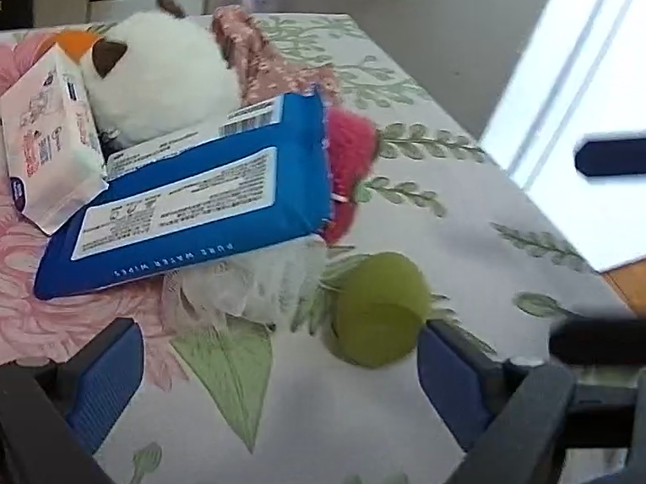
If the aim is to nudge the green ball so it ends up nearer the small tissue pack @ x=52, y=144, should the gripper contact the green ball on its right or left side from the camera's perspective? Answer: right
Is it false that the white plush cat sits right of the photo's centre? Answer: yes
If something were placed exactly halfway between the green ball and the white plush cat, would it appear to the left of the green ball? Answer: yes
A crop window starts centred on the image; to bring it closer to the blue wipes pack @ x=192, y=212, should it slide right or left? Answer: left
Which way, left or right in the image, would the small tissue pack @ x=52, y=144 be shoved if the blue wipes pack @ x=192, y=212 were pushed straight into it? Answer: left
